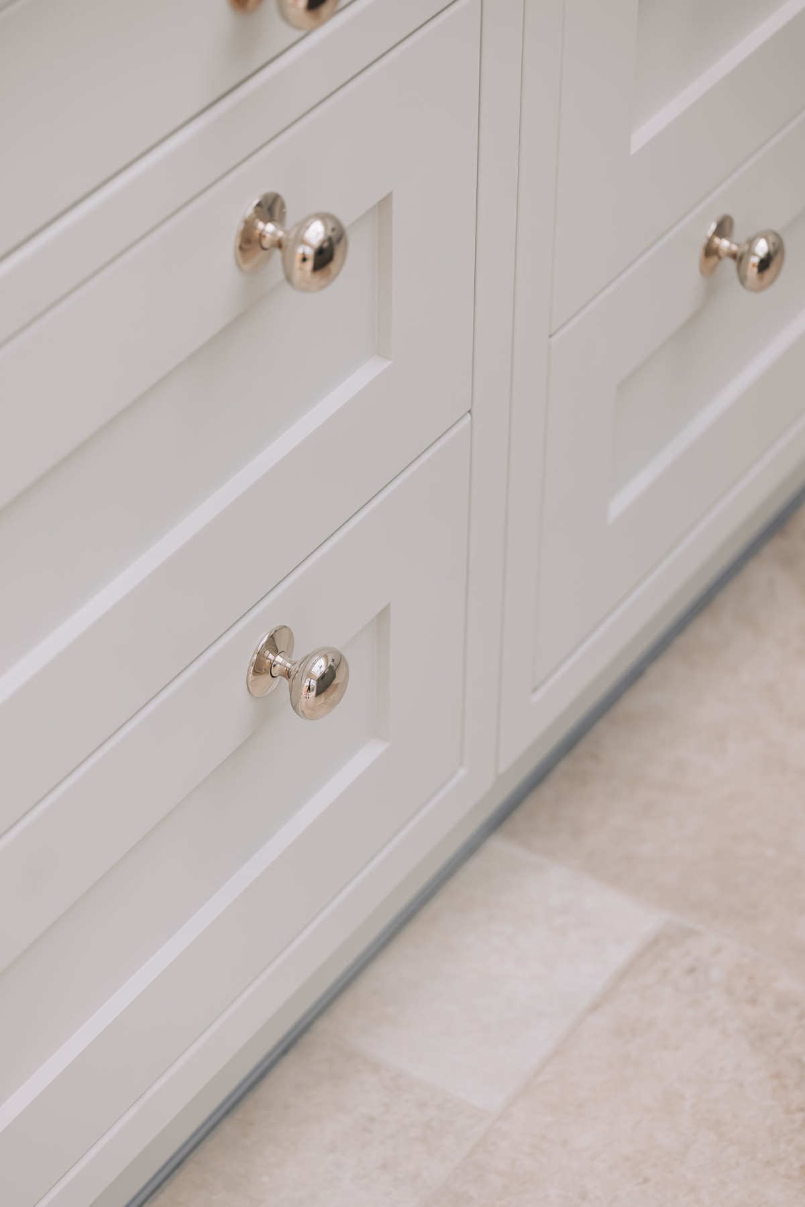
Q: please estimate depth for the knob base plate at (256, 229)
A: 0.829 m from the camera.
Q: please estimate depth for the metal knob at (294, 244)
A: 0.817 m from the camera.
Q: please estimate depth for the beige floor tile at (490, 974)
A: 1.189 m from the camera.
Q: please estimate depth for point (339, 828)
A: 1.039 m from the camera.
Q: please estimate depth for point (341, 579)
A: 0.958 m from the camera.
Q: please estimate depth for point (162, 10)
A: 0.763 m from the camera.
